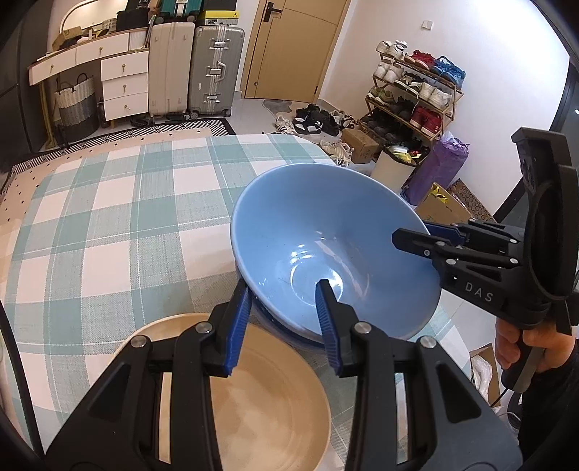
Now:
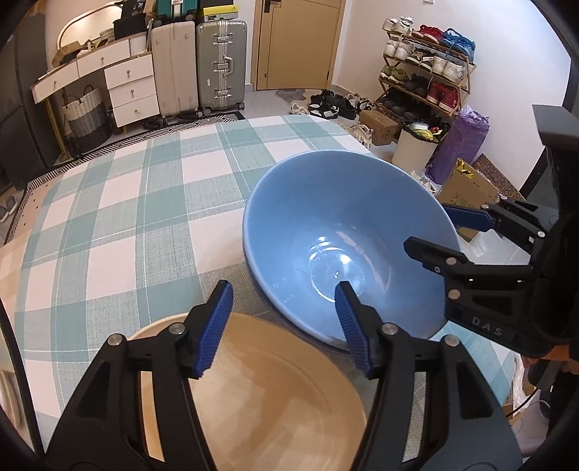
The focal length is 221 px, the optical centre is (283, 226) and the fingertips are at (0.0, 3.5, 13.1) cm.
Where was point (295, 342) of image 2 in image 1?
[272, 341]
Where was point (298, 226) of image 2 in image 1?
[281, 231]
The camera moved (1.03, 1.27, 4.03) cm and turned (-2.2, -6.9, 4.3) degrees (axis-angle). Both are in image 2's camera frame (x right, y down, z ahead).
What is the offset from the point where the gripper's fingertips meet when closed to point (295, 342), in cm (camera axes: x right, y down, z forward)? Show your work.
Match in image 1: (272, 341)
Lens distortion: too large to triangulate
Estimated depth ~ 15.4 cm
Right of the camera ~ 0.9 cm
Down from the camera ~ 9.0 cm
From the fingertips = (right, down, depth) - fingertips = (0.9, 9.0, 15.4) - (0.0, 3.5, 13.1) = (0.9, 5.5, 2.3) cm
Is that point where the fingertips would close? no
